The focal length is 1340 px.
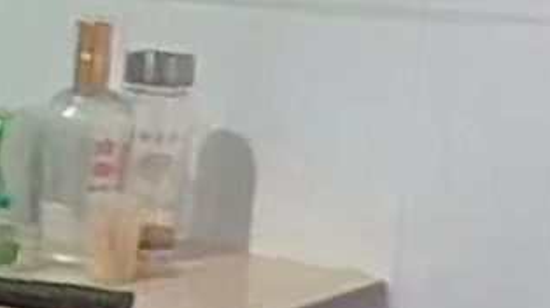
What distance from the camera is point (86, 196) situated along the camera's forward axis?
114.7cm

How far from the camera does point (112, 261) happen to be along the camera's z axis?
118.0 centimetres

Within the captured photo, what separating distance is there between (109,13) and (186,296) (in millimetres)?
421

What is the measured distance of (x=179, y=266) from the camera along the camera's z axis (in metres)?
1.20

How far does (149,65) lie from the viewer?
1152 mm

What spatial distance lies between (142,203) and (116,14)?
0.29 m

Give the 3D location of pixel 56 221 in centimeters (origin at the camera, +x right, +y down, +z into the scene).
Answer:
(-18.9, 5.8, 115.3)

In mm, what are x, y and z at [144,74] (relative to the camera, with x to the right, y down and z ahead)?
(-113, -69, 1157)

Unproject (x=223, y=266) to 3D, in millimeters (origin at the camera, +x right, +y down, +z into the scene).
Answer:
(-46, 100, 1181)

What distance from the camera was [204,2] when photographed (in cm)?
130.3

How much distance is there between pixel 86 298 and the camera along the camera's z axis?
0.99 meters

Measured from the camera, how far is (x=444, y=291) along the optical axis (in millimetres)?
1183

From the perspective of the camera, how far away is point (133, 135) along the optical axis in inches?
46.10

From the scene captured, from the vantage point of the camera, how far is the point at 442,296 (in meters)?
1.18
